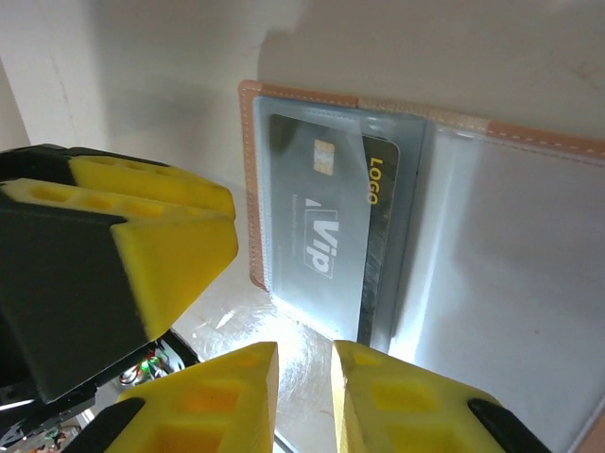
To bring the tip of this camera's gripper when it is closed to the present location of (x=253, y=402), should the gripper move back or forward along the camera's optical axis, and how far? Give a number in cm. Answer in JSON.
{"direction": "back", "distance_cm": 3.1}

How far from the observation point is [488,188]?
0.331 feet

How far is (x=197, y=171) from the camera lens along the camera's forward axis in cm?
21.1

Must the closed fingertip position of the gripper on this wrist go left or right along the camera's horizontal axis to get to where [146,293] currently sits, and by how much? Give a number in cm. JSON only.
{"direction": "left", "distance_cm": 4.3}

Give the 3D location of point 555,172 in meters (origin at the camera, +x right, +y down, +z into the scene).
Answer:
(0.062, -0.013, 0.090)

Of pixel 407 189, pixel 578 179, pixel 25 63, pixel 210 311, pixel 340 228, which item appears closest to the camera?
pixel 578 179

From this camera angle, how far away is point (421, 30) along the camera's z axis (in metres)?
0.101

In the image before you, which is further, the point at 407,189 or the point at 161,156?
the point at 161,156

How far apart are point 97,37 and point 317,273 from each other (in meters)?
0.219

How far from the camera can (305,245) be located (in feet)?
0.480

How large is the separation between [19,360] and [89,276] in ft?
0.105

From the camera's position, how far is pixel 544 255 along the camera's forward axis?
0.324ft

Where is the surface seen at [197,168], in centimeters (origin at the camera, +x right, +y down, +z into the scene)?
(-5.8, -3.3, 21.0)

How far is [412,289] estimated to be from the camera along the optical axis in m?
0.126

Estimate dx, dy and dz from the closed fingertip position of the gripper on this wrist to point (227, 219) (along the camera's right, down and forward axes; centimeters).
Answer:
(-2.5, -3.6, 2.7)

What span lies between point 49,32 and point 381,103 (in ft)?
1.036

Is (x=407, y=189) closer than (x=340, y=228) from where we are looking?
Yes

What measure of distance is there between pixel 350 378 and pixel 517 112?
0.249 ft

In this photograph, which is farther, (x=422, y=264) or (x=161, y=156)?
(x=161, y=156)

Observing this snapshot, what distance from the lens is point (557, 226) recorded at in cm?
9.4

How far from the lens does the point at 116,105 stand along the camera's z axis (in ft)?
0.844

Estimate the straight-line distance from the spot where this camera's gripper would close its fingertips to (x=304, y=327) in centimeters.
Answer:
9.9

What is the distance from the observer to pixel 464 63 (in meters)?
0.096

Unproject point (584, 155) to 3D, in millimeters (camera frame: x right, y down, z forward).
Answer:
(66, -17, 85)

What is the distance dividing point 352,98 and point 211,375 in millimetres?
93

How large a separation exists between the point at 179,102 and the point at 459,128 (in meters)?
0.151

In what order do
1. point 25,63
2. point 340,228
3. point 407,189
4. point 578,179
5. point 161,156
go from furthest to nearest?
point 25,63 → point 161,156 → point 340,228 → point 407,189 → point 578,179
